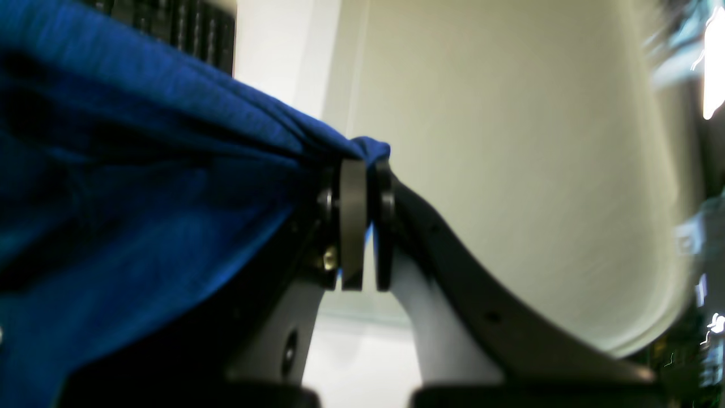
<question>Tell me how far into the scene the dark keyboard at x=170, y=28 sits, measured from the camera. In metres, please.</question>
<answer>0.444</answer>
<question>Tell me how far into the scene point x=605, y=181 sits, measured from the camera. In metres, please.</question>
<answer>0.235</answer>
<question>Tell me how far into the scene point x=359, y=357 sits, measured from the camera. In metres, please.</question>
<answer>0.582</answer>
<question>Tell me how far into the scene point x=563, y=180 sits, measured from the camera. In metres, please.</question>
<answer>0.255</answer>
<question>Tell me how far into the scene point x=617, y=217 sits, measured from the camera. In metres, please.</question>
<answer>0.223</answer>
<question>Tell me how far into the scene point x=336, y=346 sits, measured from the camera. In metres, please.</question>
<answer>0.553</answer>
